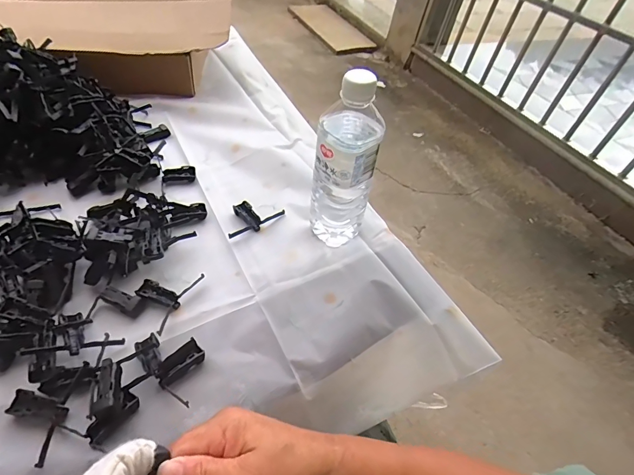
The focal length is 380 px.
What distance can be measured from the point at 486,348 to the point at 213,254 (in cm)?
32.6

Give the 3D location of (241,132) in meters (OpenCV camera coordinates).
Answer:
(-0.125, -0.173, 0.624)

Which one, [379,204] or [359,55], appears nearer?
[379,204]

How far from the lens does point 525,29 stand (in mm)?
1700

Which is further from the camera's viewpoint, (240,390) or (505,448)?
(505,448)

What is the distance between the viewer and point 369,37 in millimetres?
2373

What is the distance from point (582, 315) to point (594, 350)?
4.51 inches

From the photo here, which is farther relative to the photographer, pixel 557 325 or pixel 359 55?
pixel 359 55

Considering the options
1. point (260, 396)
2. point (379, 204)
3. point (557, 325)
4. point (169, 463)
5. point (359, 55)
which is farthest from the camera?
point (359, 55)

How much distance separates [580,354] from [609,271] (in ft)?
1.274

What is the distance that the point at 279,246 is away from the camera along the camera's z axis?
48.3cm

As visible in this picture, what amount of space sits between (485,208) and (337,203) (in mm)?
1125

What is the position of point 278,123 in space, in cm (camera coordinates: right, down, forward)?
(-6.7, -19.5, 65.3)

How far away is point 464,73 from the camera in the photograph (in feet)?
6.267

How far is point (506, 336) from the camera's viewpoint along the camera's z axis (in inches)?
41.54

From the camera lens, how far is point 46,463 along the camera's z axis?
30.2 centimetres

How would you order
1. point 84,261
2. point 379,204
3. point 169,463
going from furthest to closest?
point 379,204
point 84,261
point 169,463

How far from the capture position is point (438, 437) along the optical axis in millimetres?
864

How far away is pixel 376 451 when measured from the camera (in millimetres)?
285

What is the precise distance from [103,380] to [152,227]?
0.200 meters

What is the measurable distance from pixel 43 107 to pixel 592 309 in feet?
4.608

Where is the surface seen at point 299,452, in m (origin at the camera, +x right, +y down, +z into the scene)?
(-0.012, 0.142, 0.253)

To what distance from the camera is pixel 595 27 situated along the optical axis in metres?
1.460
